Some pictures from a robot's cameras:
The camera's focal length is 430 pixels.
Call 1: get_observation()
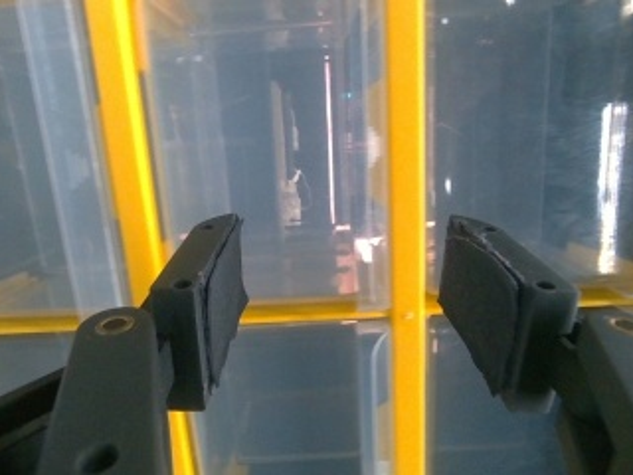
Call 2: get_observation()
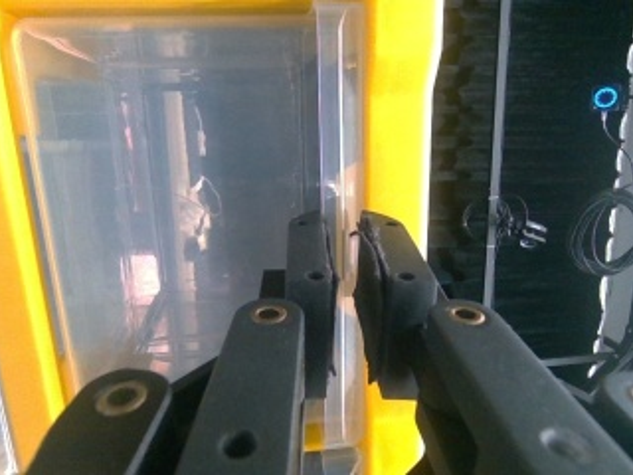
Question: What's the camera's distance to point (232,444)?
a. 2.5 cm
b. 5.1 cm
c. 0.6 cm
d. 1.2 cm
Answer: b.

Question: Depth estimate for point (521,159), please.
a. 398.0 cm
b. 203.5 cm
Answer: b.

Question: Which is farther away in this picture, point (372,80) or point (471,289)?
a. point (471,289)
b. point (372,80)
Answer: a.

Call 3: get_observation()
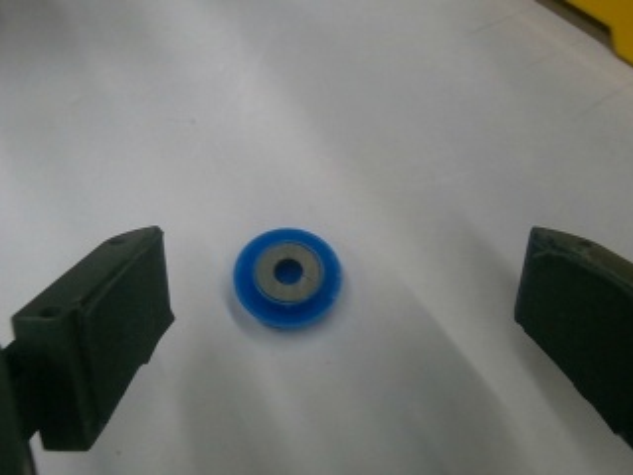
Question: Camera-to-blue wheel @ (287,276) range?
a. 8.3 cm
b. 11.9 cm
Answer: b.

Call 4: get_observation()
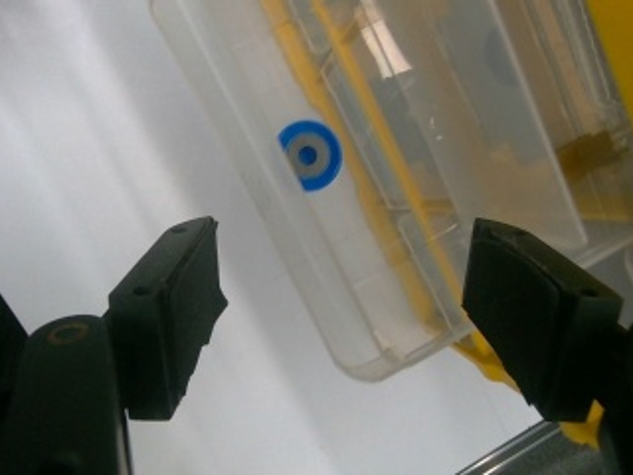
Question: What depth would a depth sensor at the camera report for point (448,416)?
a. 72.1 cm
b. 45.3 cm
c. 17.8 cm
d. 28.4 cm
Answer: b.

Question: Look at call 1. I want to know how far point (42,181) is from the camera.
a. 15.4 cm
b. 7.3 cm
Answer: a.

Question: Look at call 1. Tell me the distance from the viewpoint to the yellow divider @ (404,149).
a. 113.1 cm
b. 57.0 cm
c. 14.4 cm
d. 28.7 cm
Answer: c.

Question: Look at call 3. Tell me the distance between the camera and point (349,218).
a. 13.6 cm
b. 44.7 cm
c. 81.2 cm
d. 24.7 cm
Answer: a.

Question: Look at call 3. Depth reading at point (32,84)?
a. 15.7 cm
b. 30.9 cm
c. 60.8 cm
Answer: a.

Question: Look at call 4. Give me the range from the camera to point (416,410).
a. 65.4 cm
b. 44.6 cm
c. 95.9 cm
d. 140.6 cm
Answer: b.

